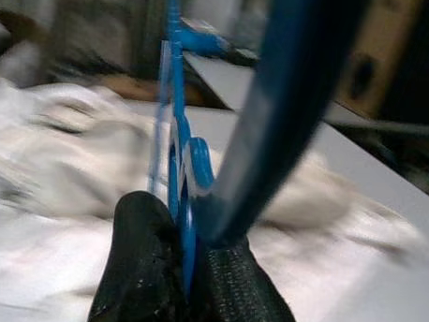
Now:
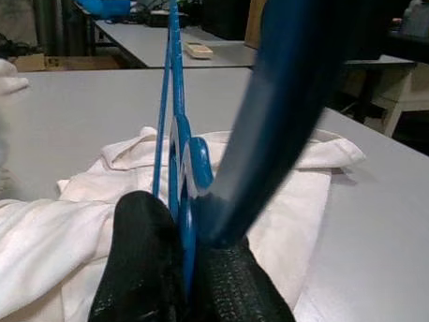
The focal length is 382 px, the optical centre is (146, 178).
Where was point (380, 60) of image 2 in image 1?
out of view
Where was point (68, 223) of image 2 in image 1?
hidden
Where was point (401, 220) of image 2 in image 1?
out of view
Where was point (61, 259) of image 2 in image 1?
hidden
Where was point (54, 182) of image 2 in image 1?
hidden
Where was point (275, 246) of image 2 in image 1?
[319, 303]
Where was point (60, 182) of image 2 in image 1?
hidden
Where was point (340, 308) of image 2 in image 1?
out of view
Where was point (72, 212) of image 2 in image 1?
hidden
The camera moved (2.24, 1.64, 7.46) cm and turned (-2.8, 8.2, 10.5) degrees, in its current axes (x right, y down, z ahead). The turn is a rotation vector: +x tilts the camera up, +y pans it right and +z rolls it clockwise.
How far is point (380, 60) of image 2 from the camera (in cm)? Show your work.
Same point in image 1: out of view, so can't triangulate
Depth by eye ~ 90.4 cm
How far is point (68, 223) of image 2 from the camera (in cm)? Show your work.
Same point in image 1: hidden, so can't triangulate
Depth by eye ~ 18.8 cm
